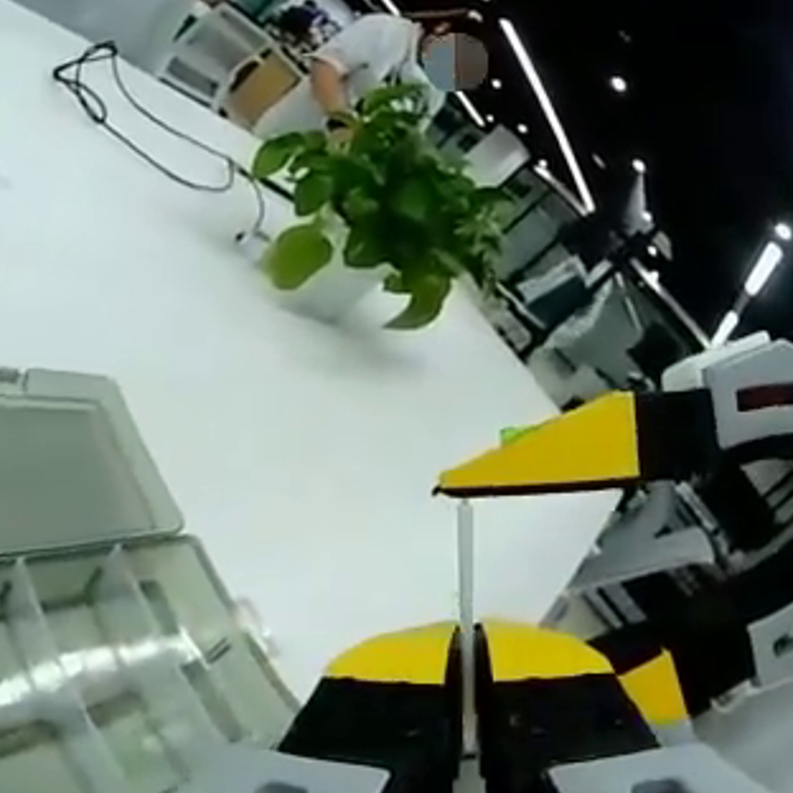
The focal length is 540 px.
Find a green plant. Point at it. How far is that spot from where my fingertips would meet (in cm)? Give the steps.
Where the fingertips would meet: at (478, 637), depth ≈ 11.6 cm
Green plant: at (410, 209), depth ≈ 59.1 cm
Ahead = object depth - fingertip depth = 59.1 - 11.6 = 47.5 cm
Right of the fingertips ≈ -6.5 cm
Down from the fingertips ≈ -26.2 cm
Total distance = √(ahead² + right² + down²) = √(47.5² + (-6.5)² + (-26.2)²) = 54.6 cm
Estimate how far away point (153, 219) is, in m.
0.51
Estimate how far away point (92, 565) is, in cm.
19.5
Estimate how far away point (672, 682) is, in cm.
10.6
